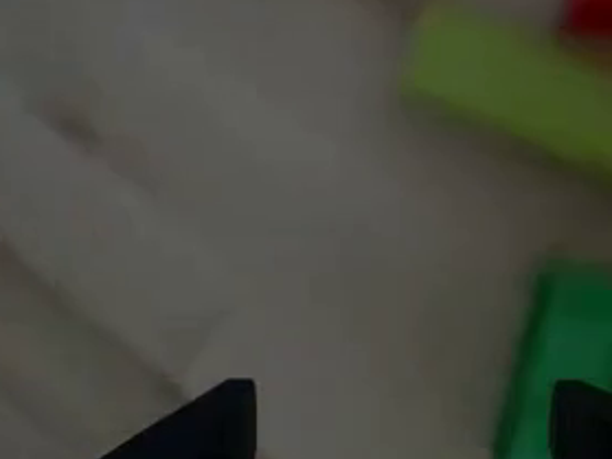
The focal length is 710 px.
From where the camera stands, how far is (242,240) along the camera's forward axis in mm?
218

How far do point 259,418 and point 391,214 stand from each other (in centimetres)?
7.8

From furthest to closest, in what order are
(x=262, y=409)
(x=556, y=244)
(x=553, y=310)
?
(x=262, y=409)
(x=556, y=244)
(x=553, y=310)

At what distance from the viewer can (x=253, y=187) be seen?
21.5 centimetres

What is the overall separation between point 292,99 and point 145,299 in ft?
0.260

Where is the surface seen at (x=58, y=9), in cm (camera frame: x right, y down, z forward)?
(-7.4, -6.6, 22.3)

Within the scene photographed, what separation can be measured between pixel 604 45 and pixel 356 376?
11.5 cm

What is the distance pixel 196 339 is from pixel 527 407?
106 mm

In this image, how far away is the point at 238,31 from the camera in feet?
0.686

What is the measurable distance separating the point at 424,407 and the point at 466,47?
0.104m

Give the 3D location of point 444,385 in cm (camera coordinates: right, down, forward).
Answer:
(4.1, 4.6, 20.8)

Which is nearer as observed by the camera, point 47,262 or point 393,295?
point 393,295

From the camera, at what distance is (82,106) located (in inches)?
8.88

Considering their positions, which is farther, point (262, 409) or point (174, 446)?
point (262, 409)

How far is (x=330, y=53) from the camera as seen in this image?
0.203 m

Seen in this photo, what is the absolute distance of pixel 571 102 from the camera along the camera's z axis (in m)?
0.173

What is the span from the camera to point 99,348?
23.7 cm

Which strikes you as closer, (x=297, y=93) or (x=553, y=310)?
(x=553, y=310)

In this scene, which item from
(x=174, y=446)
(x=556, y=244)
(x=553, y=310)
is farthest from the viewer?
(x=556, y=244)

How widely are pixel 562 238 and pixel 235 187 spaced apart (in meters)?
0.095

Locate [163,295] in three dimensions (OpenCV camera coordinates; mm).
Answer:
(-45, 21, 228)

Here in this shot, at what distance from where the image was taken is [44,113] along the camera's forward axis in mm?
230

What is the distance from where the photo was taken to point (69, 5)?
0.728ft
